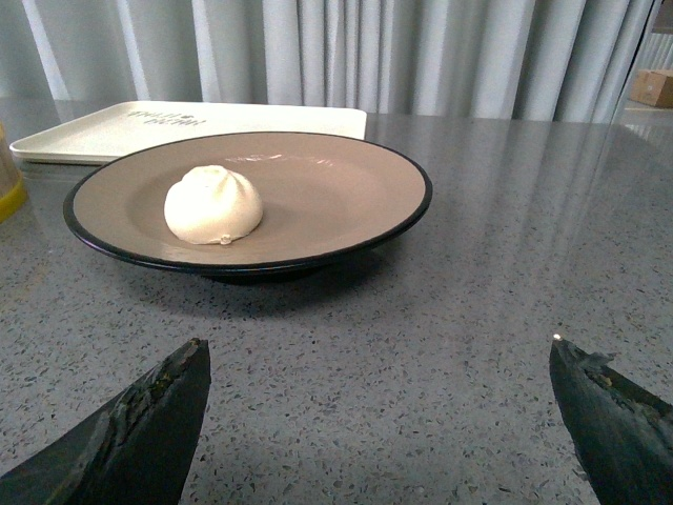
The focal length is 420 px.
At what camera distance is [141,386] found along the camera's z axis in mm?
79

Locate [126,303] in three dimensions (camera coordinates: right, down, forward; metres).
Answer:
(-0.118, 0.026, 0.234)

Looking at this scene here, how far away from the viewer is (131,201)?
0.26 meters

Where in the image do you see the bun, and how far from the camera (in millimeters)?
(212, 205), 231 millimeters

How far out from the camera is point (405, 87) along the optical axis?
68.9cm

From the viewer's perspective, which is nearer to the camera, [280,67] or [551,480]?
[551,480]

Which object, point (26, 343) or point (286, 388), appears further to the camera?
point (26, 343)

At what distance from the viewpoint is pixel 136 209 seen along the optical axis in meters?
0.26

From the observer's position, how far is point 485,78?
2.186 ft

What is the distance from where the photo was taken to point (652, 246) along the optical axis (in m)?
0.30

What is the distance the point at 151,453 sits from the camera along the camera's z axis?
0.08 meters

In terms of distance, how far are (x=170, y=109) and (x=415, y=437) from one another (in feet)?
2.15

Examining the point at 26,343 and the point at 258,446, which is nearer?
the point at 258,446

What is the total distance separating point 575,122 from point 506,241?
46.8 centimetres

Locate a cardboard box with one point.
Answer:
(652,86)

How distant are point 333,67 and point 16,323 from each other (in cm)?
57.0

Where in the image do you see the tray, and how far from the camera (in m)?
[127,130], 0.564 m

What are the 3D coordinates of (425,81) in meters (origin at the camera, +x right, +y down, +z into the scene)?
(0.142, -0.283, 0.671)

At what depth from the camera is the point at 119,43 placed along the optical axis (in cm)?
69.2

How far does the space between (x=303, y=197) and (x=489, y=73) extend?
1.651ft

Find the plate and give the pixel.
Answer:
[347,189]
